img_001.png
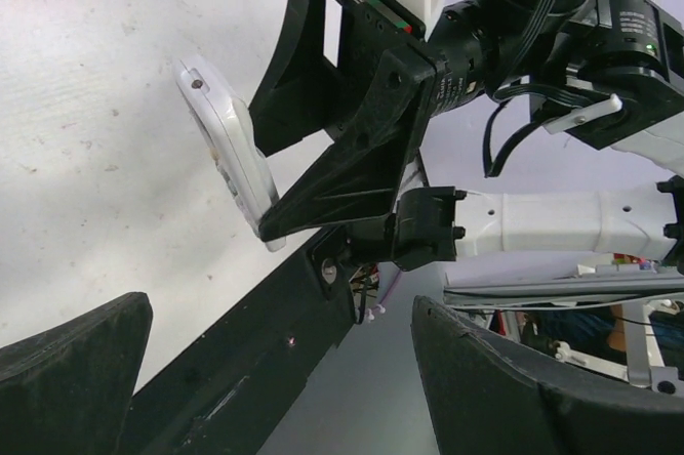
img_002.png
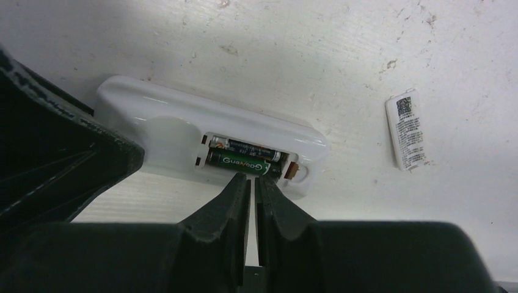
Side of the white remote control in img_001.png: left.
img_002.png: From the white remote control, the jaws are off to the right as seen in the photo.
